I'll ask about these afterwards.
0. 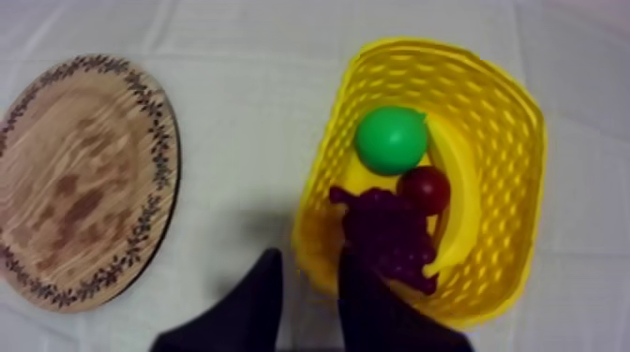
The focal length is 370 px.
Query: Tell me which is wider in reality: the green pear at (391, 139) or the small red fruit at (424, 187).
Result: The green pear.
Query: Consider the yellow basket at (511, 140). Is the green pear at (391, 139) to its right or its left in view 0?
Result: Left.
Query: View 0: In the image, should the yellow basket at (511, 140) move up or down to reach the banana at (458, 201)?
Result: Down.
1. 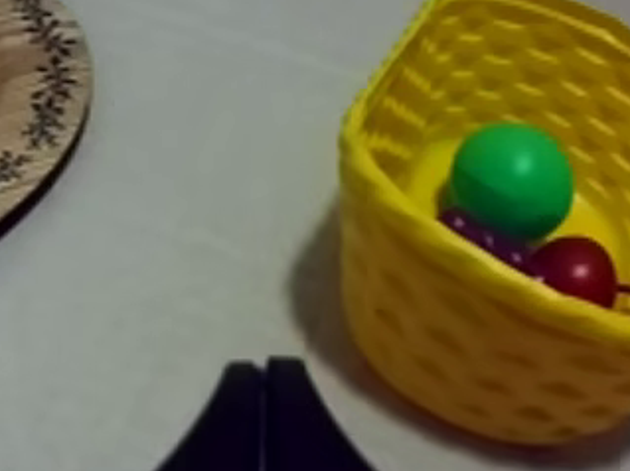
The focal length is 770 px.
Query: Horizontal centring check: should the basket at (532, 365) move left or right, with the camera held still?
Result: Left.
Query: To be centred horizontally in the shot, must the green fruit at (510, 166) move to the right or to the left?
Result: Left.
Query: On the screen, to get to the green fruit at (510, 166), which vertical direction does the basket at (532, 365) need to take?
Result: Up.
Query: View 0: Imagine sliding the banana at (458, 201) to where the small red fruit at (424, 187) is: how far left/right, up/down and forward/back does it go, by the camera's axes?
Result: Left by 3.7 cm, then up by 1.3 cm, then back by 1.3 cm.
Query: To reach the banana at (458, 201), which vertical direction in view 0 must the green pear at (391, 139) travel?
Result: Down.
